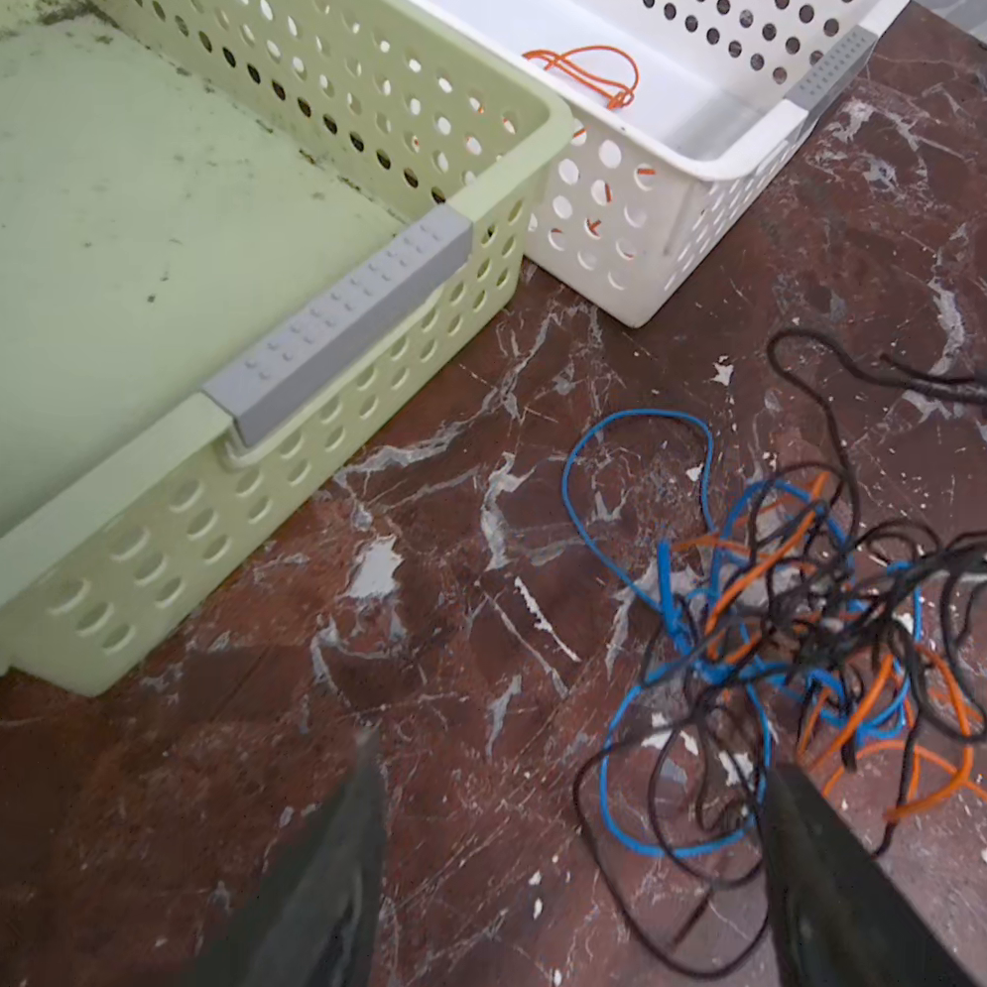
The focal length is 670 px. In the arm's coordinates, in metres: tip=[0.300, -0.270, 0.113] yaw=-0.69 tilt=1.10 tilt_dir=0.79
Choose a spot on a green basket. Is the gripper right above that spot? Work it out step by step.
Green basket: pixel (77, 198)
Where the gripper would land: (507, 863)
Gap right in the image ≈ -0.183 m
Gap up in the image ≈ 0.208 m
Image right, in the arm's axes = (cos(yaw), sin(yaw)) = (cos(-0.69), sin(-0.69)) = (0.771, -0.637)
Image up, in the arm's axes = (-sin(yaw), cos(yaw)) = (0.637, 0.771)
Move = gap right × image right + gap up × image up = -0.183 × (0.771, -0.637) + 0.208 × (0.637, 0.771) = (-0.009, 0.277) m
Target = tip + move = (0.300, -0.270) + (-0.009, 0.277) = (0.291, 0.007) m
Distance to move = √((-0.009)² + 0.277²) = 0.277 m
Lined up (within 0.02 m)? 0.277 ≥ 0.02, so no
